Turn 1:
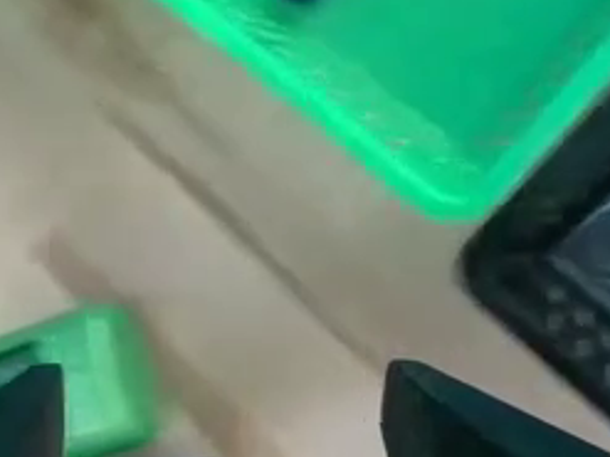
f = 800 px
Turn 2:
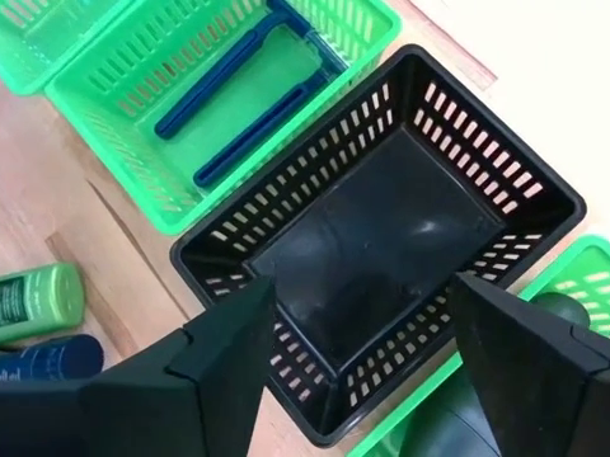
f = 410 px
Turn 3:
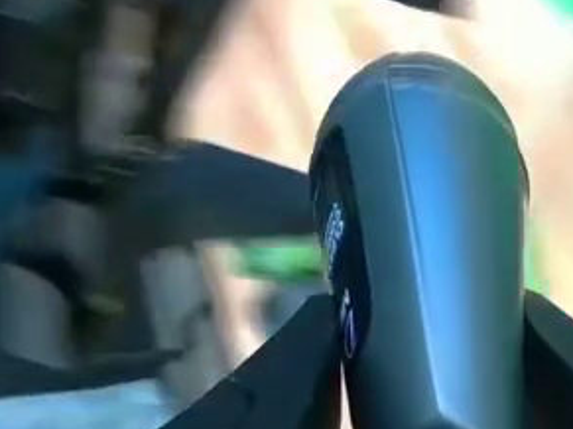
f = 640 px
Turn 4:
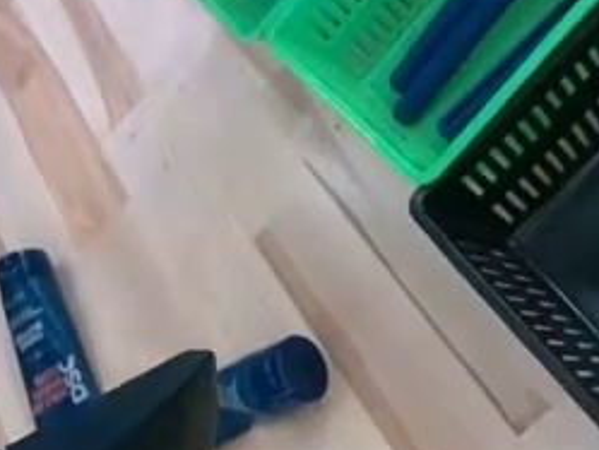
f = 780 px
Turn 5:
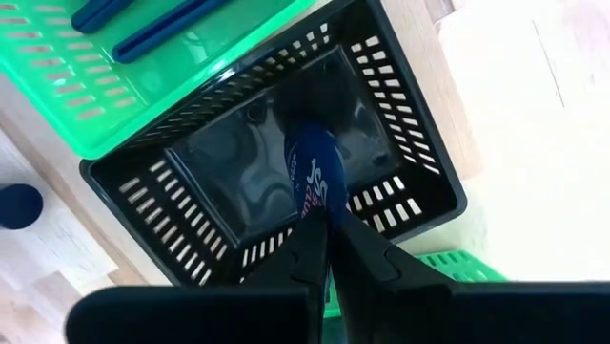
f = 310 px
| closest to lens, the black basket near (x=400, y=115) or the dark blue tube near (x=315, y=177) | The dark blue tube. |
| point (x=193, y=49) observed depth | 17 centimeters. |
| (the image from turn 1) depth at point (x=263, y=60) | 15 centimeters. |
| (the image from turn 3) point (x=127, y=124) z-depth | 18 centimeters. |
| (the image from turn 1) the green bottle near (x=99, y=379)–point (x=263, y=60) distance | 9 centimeters. |
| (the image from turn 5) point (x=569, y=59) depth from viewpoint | 17 centimeters. |
